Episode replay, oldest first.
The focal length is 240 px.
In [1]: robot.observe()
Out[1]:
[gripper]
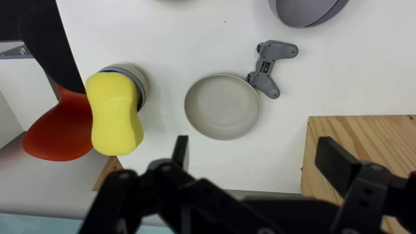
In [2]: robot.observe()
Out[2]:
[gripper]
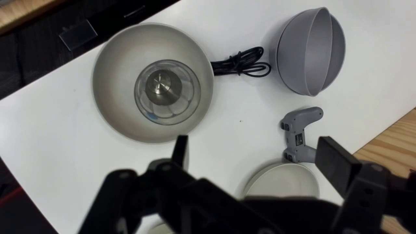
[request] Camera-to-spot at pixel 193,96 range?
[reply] Looks like 0.389 metres.
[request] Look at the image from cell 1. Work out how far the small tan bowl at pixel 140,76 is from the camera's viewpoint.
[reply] Somewhere near 0.673 metres.
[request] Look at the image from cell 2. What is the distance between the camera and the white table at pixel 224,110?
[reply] 0.542 metres, roughly.
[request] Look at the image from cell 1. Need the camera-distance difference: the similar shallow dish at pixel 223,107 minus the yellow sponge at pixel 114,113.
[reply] Roughly 0.116 metres farther from the camera.
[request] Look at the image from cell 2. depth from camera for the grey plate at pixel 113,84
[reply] Estimated at 0.449 metres.
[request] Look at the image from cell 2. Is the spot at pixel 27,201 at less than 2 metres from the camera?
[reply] Yes
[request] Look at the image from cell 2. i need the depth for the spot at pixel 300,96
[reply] About 0.595 metres.
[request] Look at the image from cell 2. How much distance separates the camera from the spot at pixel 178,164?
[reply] It's roughly 0.125 metres from the lens.
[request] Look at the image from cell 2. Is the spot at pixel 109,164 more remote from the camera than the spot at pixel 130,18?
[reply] No
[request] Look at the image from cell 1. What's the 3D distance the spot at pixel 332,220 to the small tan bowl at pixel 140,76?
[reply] 0.654 metres or so.
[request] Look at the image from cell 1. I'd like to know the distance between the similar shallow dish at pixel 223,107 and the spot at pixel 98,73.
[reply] Around 0.358 metres.
